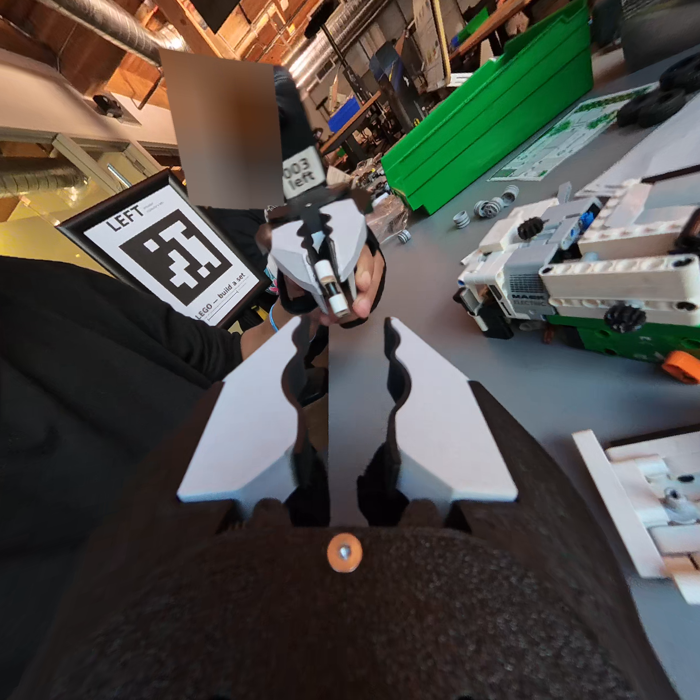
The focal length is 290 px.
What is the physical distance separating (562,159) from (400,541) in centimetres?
45.1

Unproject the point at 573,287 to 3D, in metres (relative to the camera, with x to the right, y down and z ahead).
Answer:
(0.109, -0.030, 0.144)

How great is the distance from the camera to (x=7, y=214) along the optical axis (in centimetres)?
278.9

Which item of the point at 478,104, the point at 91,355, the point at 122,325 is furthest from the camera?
the point at 478,104

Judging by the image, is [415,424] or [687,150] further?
[687,150]

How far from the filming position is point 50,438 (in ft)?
0.75

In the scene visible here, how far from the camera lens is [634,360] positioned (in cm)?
15.6

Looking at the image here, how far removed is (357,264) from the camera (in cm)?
20.5

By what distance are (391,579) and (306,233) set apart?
8.07 inches

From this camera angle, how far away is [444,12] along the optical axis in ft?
14.74

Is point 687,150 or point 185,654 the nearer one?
point 185,654

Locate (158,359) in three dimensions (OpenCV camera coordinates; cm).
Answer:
(-22.4, 1.1, 34.3)

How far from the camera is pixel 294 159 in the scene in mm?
237

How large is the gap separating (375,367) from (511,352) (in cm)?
13.5

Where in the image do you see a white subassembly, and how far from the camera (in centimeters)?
(651,504), 10.7 centimeters

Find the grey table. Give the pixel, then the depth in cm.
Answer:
(425, 292), 34.4 cm

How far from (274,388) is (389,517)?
14.5 cm

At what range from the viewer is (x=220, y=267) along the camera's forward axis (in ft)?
2.19

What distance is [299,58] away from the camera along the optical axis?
4.63 metres

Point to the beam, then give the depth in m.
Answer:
[329, 271], 0.143 m
